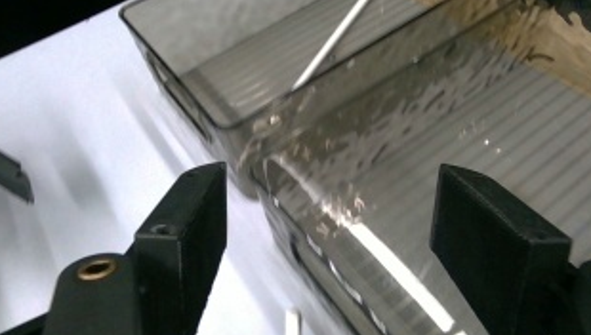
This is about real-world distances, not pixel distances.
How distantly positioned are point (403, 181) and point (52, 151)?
10.60 inches

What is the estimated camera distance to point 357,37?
0.358m

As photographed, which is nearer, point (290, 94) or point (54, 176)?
point (290, 94)

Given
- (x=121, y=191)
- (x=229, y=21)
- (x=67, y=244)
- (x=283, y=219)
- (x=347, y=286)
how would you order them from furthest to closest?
(x=229, y=21) > (x=121, y=191) > (x=67, y=244) > (x=283, y=219) > (x=347, y=286)

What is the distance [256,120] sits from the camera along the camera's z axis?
21.6cm

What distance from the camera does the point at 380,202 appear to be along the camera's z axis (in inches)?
10.36

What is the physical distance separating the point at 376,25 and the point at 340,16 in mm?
35

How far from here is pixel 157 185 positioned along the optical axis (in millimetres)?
293

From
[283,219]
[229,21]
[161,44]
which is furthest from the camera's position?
[229,21]

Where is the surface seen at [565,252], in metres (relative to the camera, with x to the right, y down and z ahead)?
(0.044, 0.014, 0.069)

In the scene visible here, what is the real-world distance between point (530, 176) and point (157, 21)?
0.284 m

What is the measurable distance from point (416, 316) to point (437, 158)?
107 millimetres

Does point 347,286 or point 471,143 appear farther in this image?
point 471,143

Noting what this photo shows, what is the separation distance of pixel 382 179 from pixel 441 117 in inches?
2.70

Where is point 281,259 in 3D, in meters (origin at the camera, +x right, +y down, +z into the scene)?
(-0.009, 0.055, 0.249)

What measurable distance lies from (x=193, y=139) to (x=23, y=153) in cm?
14.1

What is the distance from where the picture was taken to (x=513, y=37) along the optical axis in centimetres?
28.2

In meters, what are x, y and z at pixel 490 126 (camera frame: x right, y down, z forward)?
(0.135, -0.028, 0.288)

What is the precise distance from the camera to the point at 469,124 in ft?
0.954

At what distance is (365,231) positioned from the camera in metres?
0.253

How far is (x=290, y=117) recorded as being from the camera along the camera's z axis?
23.3cm

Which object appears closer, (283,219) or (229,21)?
(283,219)

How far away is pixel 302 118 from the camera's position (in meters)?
0.241
